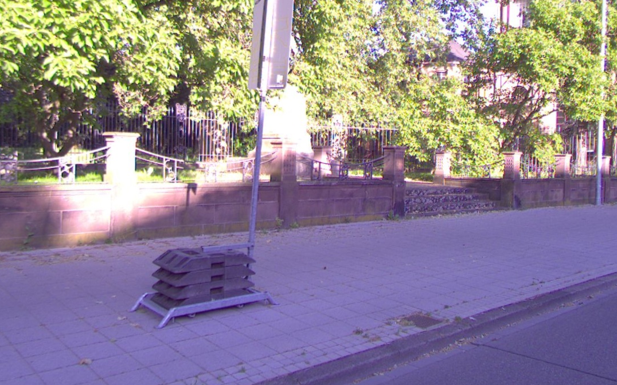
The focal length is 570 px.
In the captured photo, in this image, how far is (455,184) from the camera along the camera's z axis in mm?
15802

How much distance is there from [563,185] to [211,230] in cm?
1201

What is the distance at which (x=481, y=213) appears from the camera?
13094 mm

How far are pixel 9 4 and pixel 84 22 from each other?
72 centimetres

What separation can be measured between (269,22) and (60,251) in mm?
3994

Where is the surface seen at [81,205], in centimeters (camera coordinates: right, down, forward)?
(-303, 16, 759)

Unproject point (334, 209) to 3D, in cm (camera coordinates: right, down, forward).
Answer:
(47, 31, 1071)

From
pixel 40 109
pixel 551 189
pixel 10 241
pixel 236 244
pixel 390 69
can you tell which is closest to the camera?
pixel 10 241

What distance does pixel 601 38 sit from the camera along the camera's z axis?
57.5 ft

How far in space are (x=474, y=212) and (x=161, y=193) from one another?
7.88m

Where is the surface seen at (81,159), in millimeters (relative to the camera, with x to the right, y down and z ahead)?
(-3063, -427, 7620)

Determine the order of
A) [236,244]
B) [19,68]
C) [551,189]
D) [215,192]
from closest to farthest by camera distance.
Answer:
[19,68] < [236,244] < [215,192] < [551,189]

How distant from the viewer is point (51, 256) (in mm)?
6708

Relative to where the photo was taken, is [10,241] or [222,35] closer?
[10,241]

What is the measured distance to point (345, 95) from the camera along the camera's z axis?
33.0 meters

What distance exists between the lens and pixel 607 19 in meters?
17.9

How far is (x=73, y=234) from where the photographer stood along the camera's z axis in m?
7.54

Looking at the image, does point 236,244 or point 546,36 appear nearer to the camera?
point 236,244

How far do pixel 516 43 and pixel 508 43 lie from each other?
2.21ft

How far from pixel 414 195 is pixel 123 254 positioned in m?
8.00

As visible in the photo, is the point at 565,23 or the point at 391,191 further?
the point at 565,23

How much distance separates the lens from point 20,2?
18.8 feet

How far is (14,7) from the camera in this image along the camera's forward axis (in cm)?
558
